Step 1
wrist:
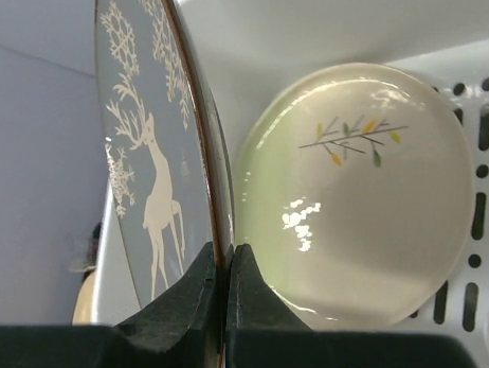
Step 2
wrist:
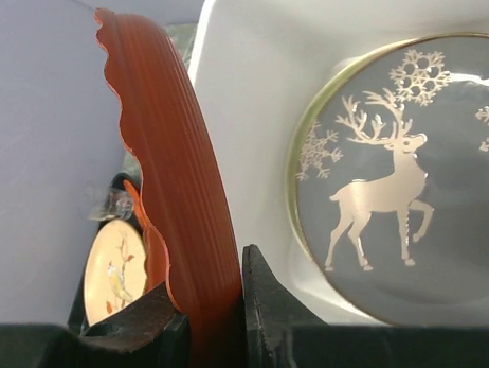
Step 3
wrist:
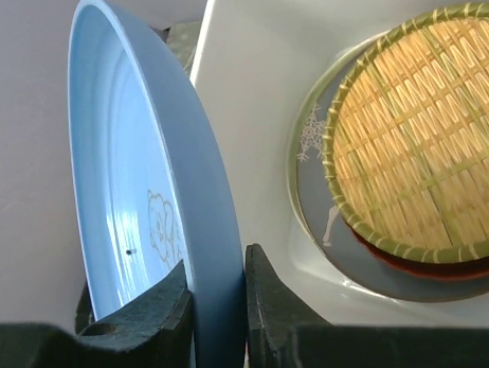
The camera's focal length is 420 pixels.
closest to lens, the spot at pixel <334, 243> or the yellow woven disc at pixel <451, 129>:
the yellow woven disc at pixel <451, 129>
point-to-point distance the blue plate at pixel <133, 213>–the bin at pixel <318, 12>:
25.9 cm
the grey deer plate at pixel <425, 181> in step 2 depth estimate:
31.1 cm
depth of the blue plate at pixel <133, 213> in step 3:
23.7 cm
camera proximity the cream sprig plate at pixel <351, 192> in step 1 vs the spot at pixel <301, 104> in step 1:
the cream sprig plate at pixel <351, 192> in step 1
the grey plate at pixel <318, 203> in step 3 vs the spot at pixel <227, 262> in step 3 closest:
the spot at pixel <227, 262> in step 3
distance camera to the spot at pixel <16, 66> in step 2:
65.3 cm
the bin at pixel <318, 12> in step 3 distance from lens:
38.1 cm
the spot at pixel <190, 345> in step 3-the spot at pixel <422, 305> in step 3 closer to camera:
the spot at pixel <190, 345> in step 3
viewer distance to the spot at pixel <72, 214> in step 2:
75.6 cm
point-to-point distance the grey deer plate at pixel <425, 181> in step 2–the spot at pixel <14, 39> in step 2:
63.3 cm
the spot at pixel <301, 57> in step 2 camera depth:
38.6 cm
